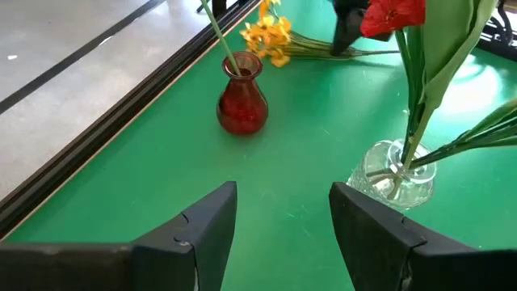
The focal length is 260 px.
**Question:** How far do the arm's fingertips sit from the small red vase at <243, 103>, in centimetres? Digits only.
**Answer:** 22.2

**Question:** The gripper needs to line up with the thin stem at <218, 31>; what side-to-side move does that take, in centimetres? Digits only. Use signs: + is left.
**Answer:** +5.8

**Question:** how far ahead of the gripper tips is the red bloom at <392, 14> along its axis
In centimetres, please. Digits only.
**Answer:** 5.5

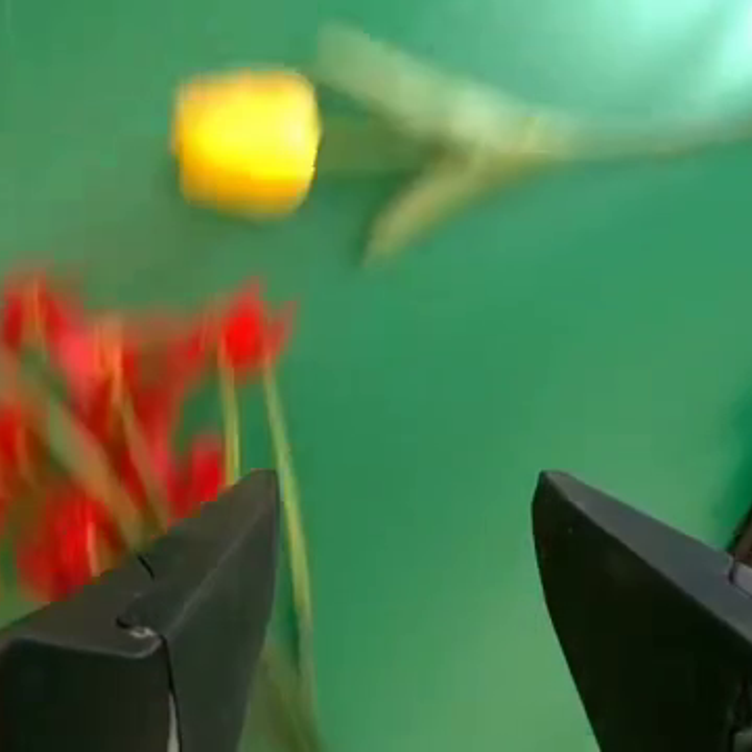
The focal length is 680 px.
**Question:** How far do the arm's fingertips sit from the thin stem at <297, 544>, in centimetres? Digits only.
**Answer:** 15.4

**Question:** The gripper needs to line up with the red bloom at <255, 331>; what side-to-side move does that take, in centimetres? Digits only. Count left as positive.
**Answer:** +3.6

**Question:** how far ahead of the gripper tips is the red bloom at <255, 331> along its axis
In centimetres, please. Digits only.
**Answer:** 14.6

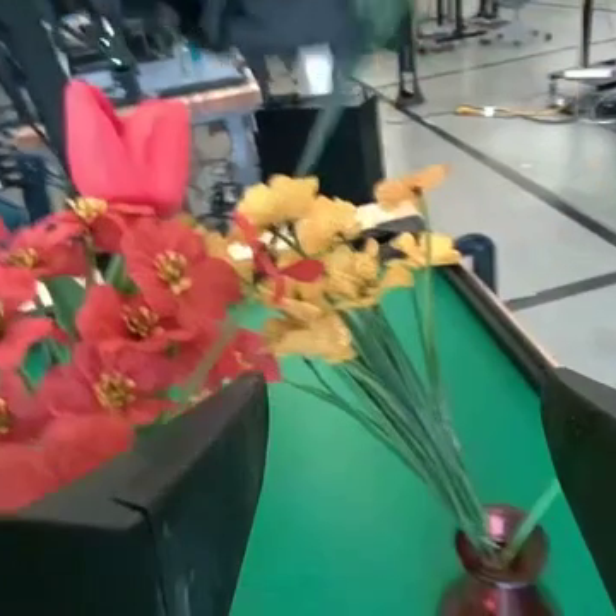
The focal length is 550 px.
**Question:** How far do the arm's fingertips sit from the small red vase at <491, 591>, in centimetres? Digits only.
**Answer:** 21.9

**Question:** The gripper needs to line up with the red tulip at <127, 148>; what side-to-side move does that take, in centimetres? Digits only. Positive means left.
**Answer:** +8.5

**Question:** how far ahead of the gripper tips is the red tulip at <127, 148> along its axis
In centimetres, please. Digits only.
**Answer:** 10.0

